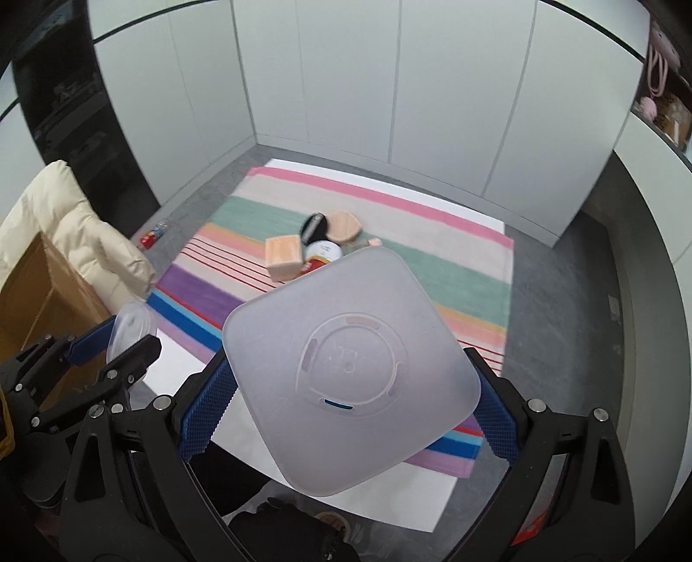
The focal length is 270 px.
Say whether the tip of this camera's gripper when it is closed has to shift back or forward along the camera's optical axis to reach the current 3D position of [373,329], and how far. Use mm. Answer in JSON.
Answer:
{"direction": "back", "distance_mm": 36}

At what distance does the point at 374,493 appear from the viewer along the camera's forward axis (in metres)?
0.228

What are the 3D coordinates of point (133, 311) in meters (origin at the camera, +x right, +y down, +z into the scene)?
(-0.156, 0.028, 0.147)

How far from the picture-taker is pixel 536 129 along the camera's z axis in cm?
68.8

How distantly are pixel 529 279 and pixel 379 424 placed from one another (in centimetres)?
113.0

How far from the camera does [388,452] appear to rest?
0.075 metres

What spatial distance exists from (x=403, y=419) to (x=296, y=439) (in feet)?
0.124

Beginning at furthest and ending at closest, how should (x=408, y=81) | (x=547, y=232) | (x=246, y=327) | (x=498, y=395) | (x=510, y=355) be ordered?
(x=547, y=232)
(x=408, y=81)
(x=510, y=355)
(x=246, y=327)
(x=498, y=395)

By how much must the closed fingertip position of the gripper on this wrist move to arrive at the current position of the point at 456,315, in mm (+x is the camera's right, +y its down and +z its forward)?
(155, 25, 227)

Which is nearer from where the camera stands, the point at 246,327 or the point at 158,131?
the point at 246,327

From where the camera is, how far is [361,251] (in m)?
0.108

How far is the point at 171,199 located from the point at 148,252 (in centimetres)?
31.2

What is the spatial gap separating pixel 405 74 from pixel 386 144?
1.189 ft

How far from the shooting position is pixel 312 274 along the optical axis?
10.4cm

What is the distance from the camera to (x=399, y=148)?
1.104 metres

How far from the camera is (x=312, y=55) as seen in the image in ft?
2.912

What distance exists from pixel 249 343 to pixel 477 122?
108.6cm

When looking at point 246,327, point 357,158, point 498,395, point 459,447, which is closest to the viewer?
point 498,395

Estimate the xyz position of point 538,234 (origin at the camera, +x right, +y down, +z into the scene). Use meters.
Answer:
(0.909, -0.183, 1.015)

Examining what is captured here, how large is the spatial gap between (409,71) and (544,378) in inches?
48.78

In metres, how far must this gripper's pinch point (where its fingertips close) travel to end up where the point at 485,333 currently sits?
0.291

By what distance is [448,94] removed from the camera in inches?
31.15

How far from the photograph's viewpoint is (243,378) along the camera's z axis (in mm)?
87

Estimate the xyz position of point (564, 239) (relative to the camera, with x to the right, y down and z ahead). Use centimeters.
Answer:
(114.8, -17.4, 104.9)

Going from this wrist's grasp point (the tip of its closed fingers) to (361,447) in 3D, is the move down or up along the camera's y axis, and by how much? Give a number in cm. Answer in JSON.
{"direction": "down", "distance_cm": 2.3}

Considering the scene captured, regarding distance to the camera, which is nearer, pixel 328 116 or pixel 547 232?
pixel 547 232
